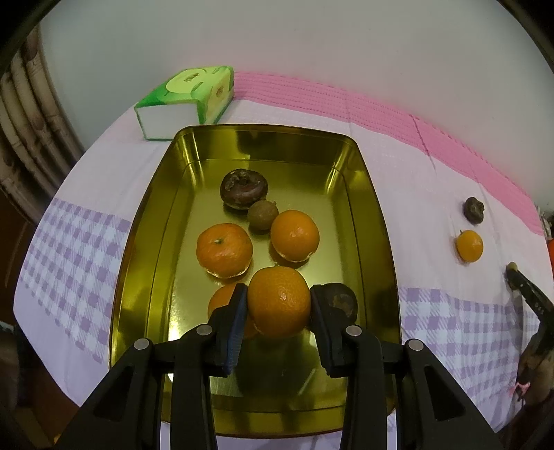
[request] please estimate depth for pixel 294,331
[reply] 9.8 cm from the camera.
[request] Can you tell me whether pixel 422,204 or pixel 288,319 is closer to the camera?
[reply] Pixel 288,319.
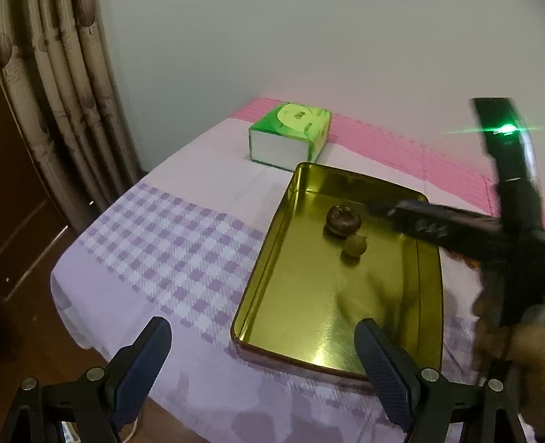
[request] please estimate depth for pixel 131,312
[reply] 23.2 cm from the camera.
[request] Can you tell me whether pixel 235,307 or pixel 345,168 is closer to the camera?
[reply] Pixel 235,307.
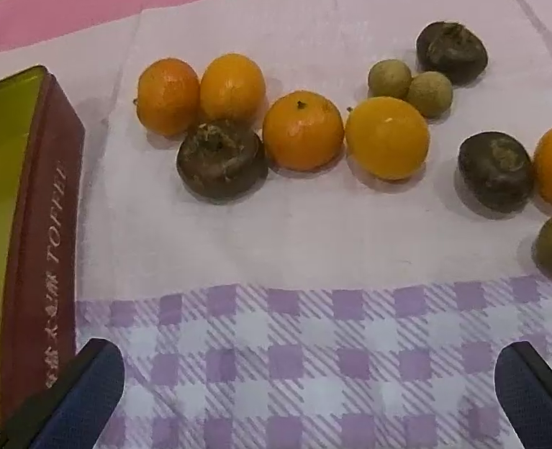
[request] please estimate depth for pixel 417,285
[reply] 17.6 cm from the camera.
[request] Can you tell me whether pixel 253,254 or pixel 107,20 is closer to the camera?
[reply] Pixel 253,254.
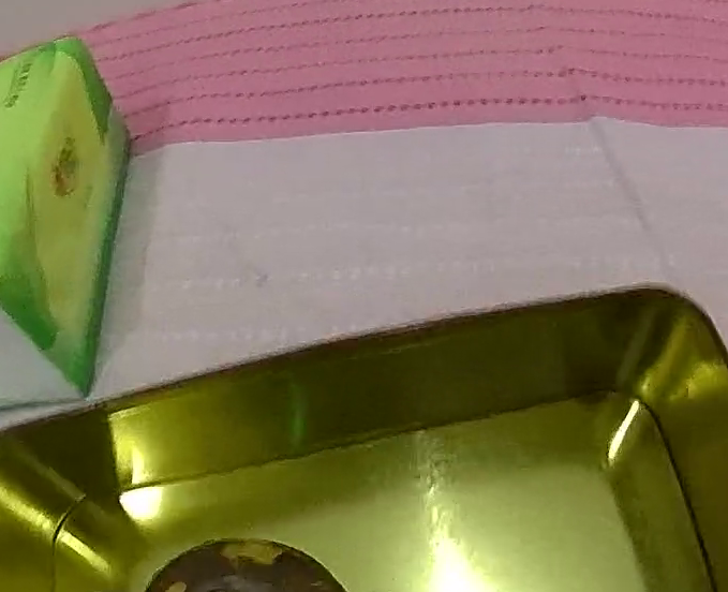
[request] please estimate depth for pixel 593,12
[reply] 30.9 cm from the camera.
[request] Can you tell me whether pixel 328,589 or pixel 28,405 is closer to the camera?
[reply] Pixel 328,589.
